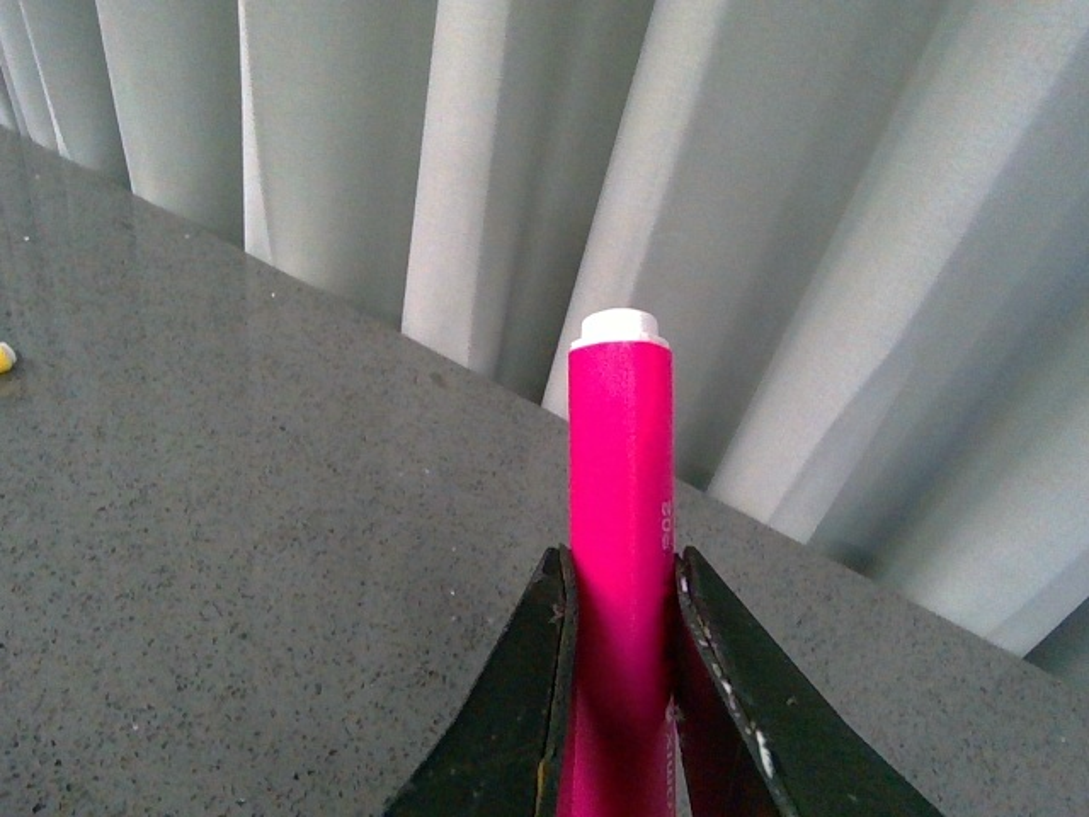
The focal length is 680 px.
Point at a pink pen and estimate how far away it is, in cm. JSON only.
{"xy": [618, 761], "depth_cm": 8.7}
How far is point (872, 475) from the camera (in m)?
0.384
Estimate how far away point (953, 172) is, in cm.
27.6
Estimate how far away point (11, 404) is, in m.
0.348
